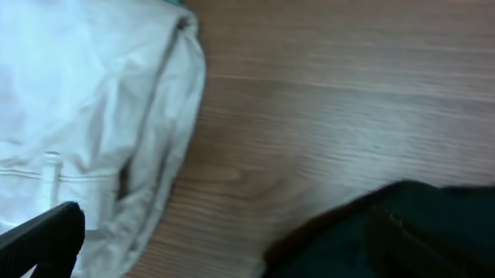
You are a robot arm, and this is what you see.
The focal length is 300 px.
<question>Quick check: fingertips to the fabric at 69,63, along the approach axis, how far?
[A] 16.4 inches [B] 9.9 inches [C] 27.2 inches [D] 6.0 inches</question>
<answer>D</answer>
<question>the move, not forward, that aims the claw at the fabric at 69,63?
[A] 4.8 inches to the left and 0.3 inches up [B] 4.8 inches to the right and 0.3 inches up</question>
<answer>A</answer>
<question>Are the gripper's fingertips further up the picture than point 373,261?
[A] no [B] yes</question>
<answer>B</answer>
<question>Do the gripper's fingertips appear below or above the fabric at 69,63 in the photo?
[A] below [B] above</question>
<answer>A</answer>
